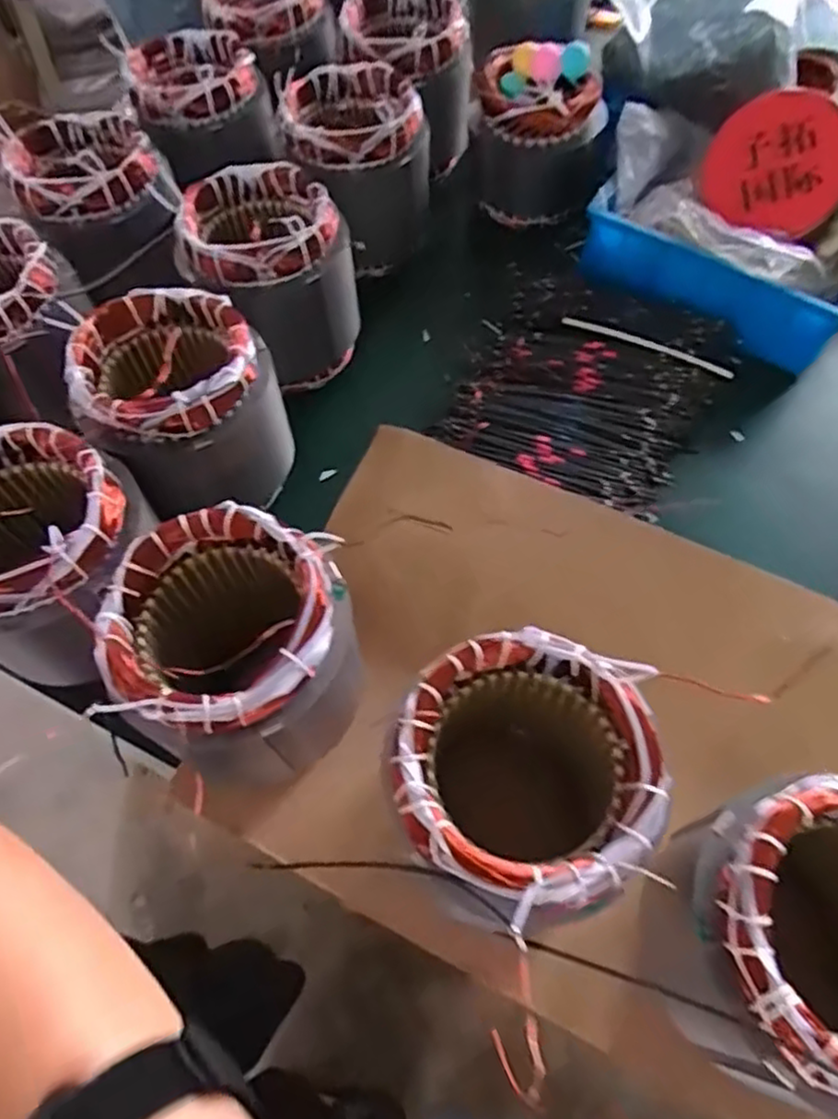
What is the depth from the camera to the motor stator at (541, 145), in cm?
79.6
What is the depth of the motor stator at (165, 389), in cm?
58.4
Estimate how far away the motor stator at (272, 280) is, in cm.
66.2
